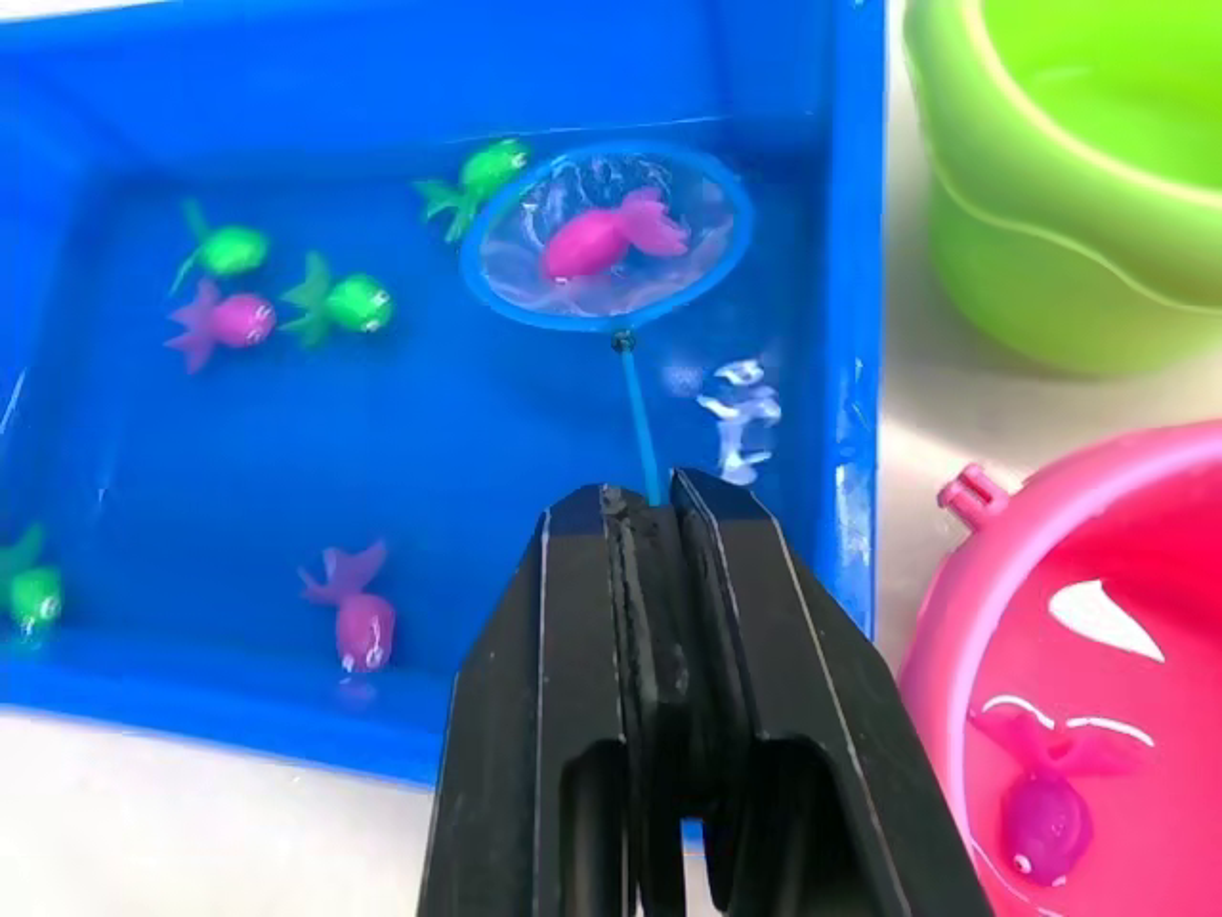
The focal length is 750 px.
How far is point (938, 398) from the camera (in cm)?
20.2
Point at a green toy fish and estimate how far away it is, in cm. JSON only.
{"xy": [31, 591], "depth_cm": 22.3}
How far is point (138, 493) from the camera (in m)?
0.242
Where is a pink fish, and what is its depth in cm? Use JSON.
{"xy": [592, 243], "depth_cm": 19.3}
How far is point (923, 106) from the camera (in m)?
0.152
